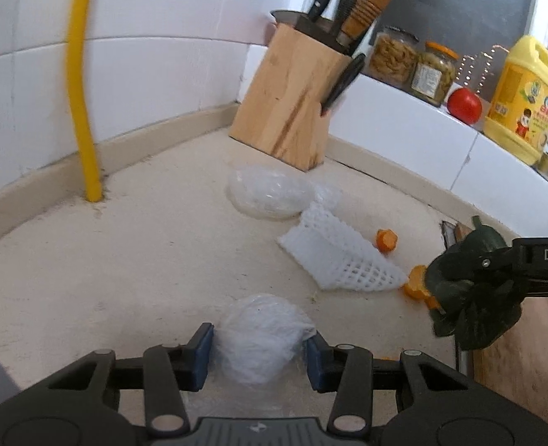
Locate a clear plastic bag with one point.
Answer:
(270,193)

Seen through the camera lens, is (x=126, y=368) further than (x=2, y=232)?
No

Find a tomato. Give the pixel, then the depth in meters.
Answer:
(463, 103), 0.454 meters

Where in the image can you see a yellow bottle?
(522, 103)

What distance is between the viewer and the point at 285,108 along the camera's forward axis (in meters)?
0.453

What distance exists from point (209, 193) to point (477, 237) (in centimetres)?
28.4

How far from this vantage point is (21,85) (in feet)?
0.626

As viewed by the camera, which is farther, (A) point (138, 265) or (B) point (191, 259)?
(B) point (191, 259)

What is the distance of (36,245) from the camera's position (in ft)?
0.727

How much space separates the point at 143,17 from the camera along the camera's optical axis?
0.940ft

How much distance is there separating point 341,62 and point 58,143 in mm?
369

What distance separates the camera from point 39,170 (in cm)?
24.8

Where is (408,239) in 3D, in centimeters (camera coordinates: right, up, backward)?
(18.4, -1.8, -39.8)

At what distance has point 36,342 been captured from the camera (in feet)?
0.505

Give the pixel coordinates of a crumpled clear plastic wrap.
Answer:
(262, 339)

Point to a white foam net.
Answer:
(339, 253)

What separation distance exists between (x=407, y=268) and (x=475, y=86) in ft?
1.562

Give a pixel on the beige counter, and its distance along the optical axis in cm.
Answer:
(110,262), 23.4 cm

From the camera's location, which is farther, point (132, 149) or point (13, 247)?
point (132, 149)

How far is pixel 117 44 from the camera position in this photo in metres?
0.275

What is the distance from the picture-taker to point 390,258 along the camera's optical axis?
1.135 ft

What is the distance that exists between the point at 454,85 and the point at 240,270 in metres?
0.566

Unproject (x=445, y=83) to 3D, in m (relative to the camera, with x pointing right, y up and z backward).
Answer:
(0.312, 0.262, -0.464)
